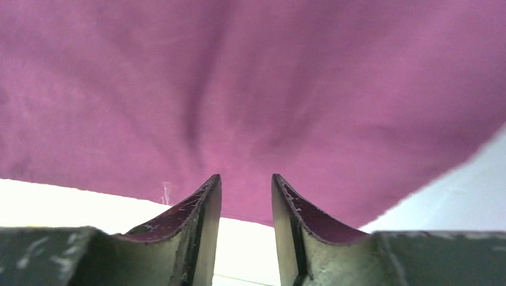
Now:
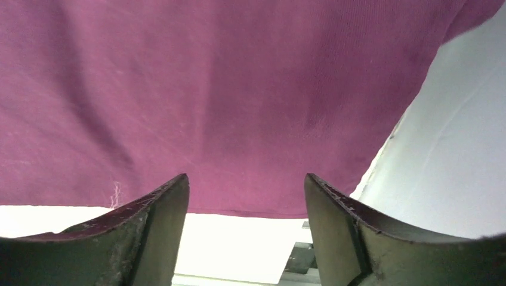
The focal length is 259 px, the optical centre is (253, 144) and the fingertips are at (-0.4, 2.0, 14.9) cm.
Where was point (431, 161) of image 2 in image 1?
[441, 208]
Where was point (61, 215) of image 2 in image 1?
[108, 203]
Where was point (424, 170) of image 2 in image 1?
[434, 212]
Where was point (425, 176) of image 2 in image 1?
[434, 219]
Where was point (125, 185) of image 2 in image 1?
[175, 186]
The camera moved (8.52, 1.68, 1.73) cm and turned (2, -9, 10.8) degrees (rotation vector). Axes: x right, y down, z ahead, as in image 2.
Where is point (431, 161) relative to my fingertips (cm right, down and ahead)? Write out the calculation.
Same point in image 1: (441, 208)
Lens distortion: small
Without the rotation = (441, 208) rotated by (-2, 9, -10.8) degrees = (525, 181)
Disparity in x = 525 − 431 = 94 px
Pixels from centre = 525 − 253 = 272 px
Depth = (focal length × move right − pixels from centre × move ahead) / disparity = (259 × 8.52 − 272 × 1.73) / 94 = (2206.68 − 470.56) / 94 = 1736.12 / 94 = 18.5 cm
Right of the camera ≈ 12.9 cm
Down from the camera ≈ 1.2 cm
Offset = (right, down, depth) − fingertips = (12.9, 1.2, 18.5) − (-0.4, 2.0, 14.9) = (13.3, -0.8, 3.6) cm
If I closed now, would that point be between the fingertips? no
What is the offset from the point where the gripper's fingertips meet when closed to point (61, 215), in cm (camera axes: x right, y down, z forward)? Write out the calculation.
Same point in image 1: (108, 203)
Lens distortion: small
Without the rotation = (108, 203) rotated by (-2, 9, -10.8) degrees = (169, 229)
Disparity in x = 169 − 61 = 108 px
Pixels from centre = 169 − 253 = -84 px
Depth = (focal length × move right − pixels from centre × move ahead) / disparity = (259 × 8.52 − (-84) × 1.73) / 108 = (2206.68 − (-145.32)) / 108 = 2352 / 108 = 21.8 cm
Right of the camera ≈ -16.4 cm
Down from the camera ≈ 6.1 cm
Offset = (right, down, depth) − fingertips = (-16.4, 6.1, 21.8) − (-0.4, 2.0, 14.9) = (-16.0, 4.1, 6.9) cm
If I closed now, would that point be between the fingertips? no
